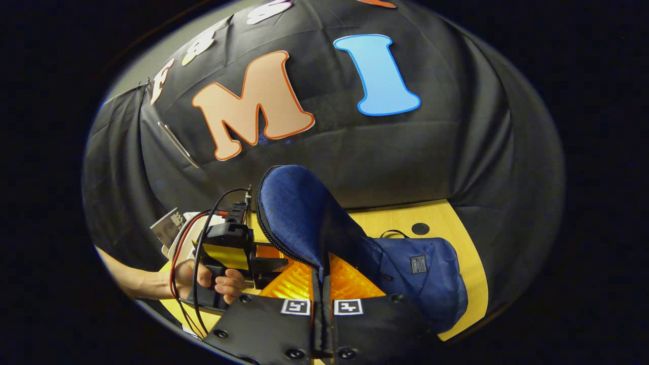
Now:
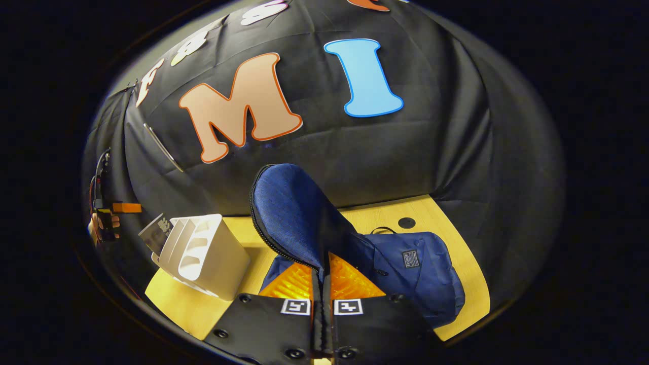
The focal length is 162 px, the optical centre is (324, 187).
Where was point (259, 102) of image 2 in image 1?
[270, 101]
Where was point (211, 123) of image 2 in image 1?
[223, 122]
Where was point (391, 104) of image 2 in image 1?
[407, 102]
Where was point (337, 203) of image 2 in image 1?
[349, 204]
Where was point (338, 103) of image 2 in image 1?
[352, 101]
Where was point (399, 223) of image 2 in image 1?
[413, 229]
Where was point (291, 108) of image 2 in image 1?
[302, 106]
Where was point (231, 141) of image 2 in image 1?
[244, 139]
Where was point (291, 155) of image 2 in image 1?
[304, 155]
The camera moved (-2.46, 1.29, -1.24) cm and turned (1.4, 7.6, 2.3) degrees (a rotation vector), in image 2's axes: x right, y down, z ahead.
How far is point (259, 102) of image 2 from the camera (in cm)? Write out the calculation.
In image 1: (270, 101)
Lens distortion: too large to triangulate
Depth by eye ≈ 34.8 cm
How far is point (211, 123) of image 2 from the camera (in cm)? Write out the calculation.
In image 1: (223, 122)
Lens distortion: too large to triangulate
Depth by eye ≈ 36.9 cm
